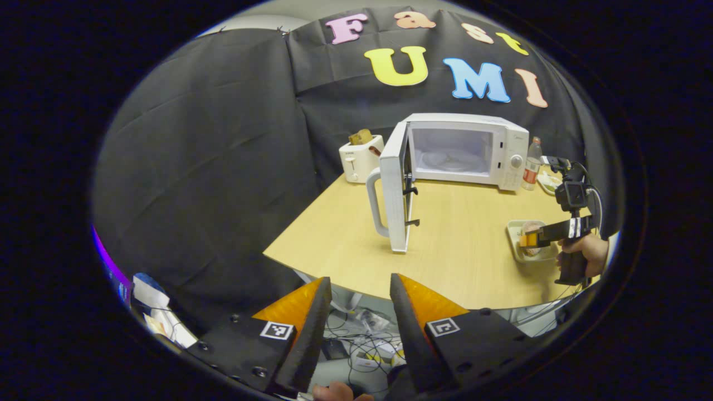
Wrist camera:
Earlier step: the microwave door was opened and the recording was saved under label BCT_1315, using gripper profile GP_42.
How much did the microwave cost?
I can't tell the microwave's price from the photo.
The spot at (467, 215) closer than 60 cm to the lens? Yes or no?
yes
Any idea how far the table near (457, 262) is from the spot at (257, 308)?
106.3 cm
Report the depth value at the spot at (462, 253).
35.6 cm
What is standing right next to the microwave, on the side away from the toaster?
A clear plastic bottle with a red label is next to it.
The table near (457, 262) — depth?
33.8 cm
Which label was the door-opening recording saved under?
The recording was saved under label BCT_1315.
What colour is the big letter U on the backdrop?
It's yellow.
